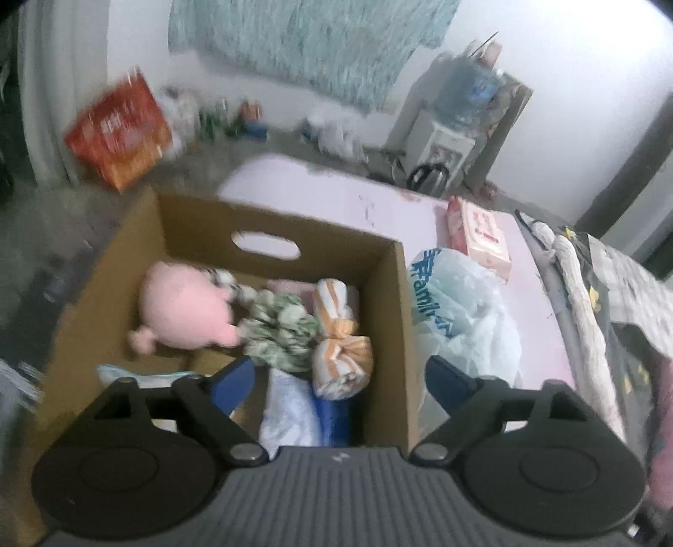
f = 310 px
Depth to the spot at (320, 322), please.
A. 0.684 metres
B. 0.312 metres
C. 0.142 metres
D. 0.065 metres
B
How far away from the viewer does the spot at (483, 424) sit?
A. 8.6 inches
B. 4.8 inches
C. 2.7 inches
C
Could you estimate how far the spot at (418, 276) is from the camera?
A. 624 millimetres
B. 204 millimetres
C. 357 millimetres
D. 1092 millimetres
C
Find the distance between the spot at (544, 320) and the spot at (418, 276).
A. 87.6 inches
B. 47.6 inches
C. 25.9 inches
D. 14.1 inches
D
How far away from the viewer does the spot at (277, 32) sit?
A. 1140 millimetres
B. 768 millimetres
A
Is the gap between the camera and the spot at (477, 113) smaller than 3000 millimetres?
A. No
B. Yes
B
